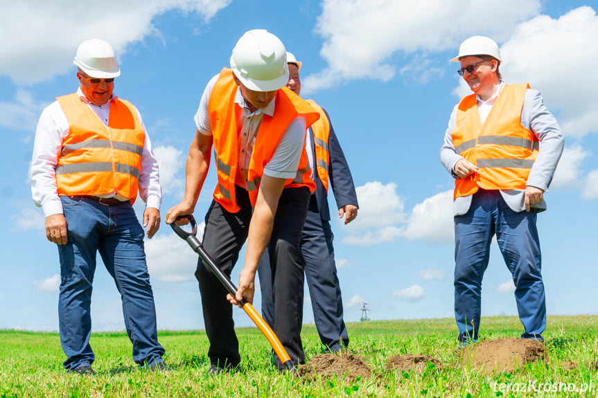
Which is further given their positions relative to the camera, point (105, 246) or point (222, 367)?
point (105, 246)

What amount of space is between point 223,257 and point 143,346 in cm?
121

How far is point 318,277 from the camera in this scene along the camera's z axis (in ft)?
15.6

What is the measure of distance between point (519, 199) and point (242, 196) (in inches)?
92.3

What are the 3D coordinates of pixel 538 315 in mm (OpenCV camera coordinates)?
(1970, 959, 4504)

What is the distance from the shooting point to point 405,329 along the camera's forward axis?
10.6 m

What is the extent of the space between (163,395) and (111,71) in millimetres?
2872

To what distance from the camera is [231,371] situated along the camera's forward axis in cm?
333

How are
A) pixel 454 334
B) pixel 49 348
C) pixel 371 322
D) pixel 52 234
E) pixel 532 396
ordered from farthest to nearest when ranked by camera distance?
pixel 371 322 > pixel 49 348 > pixel 454 334 > pixel 52 234 > pixel 532 396

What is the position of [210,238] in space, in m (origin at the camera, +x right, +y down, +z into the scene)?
(-0.60, 0.27, 3.74)

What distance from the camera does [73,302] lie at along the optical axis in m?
4.30

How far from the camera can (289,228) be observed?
353cm

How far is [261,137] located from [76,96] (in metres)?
2.12

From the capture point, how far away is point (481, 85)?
4895 mm

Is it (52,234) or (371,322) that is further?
(371,322)

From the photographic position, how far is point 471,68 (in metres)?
4.85

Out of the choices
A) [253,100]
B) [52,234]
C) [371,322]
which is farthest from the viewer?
[371,322]

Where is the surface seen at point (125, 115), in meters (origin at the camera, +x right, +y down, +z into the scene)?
(-1.48, -0.71, 4.66)

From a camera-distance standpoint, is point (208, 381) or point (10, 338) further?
point (10, 338)

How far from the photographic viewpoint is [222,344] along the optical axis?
12.3ft

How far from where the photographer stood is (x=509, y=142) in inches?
184

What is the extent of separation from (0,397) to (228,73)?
2.24 meters

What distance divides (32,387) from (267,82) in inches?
87.3
